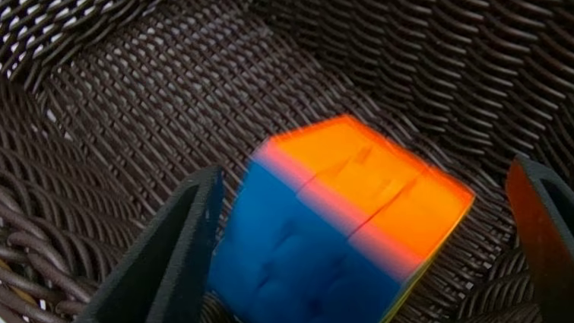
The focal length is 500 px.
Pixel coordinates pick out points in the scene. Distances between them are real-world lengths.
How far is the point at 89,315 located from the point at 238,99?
9.01 inches

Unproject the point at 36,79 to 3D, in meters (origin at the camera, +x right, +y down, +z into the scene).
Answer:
(-0.142, -0.046, 0.296)

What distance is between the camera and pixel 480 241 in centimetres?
24.9

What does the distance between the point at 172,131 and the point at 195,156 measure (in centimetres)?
2.3

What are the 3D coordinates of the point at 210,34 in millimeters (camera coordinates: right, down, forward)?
(-48, -81, 332)

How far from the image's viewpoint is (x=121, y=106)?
0.958 feet

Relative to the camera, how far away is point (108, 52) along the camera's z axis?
315 mm

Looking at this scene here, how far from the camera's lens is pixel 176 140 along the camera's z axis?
28.1 cm

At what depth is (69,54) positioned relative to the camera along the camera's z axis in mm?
306

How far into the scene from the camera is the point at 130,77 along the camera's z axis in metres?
0.30

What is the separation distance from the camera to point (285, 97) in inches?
12.00

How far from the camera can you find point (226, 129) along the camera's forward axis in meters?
0.29

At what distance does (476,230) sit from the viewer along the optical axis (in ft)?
0.83

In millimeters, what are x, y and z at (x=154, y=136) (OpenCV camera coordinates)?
(-73, -13, 282)
